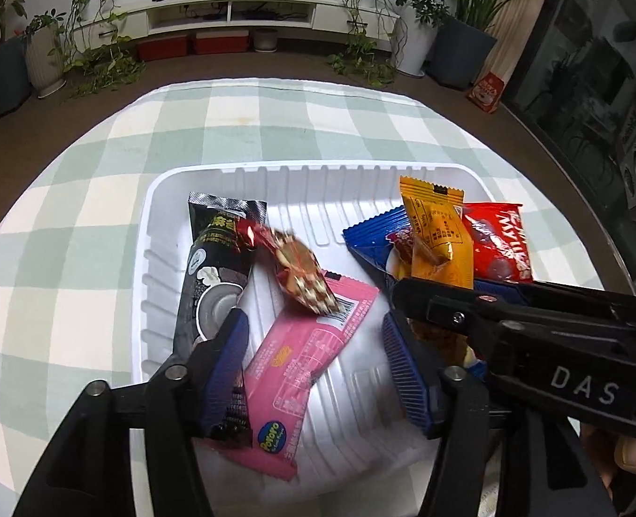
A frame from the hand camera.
Estimate depth: the spot at pixel column 90, row 153. Give it in centimetres. Close to 20.6 centimetres.
Estimate depth: the spot at pixel column 138, row 257. Give it in centimetres. Close to 13.7 centimetres.
Estimate depth: the spot at pixel column 172, row 335. Give it in centimetres. Close to 13.5 centimetres.
Estimate depth: the spot at pixel column 507, row 178. Give it in centimetres. Close to 30.2 centimetres.
Estimate depth: the spot at pixel column 510, row 297. Give it in centimetres. Close to 12.2 centimetres.
Estimate depth: the spot at pixel column 215, row 4. Give it in centimetres. Close to 116.4 centimetres.
